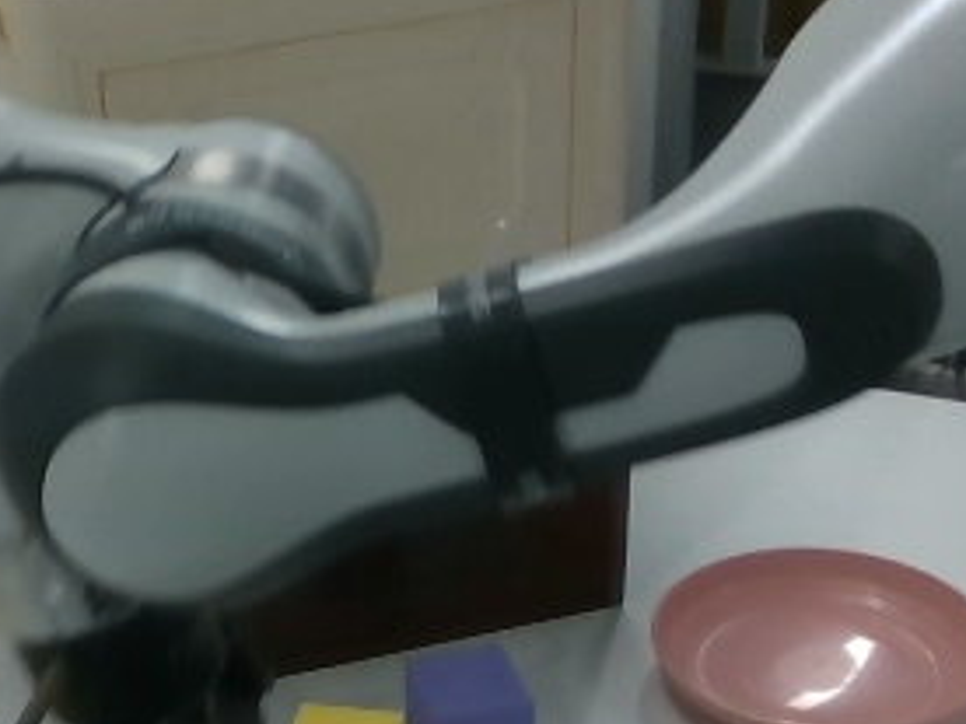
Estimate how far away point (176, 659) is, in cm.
76.2
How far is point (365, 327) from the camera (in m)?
0.573
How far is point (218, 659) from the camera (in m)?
0.781
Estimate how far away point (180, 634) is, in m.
0.761
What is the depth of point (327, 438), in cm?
57.4
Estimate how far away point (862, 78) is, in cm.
55.9
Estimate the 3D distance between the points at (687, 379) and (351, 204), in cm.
14.7
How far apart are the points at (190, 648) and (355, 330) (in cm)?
21.8
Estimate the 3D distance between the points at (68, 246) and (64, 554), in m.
0.116
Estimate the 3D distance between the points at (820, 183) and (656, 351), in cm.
5.9
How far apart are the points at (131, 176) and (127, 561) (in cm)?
13.1
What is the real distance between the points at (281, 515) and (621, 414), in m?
0.095
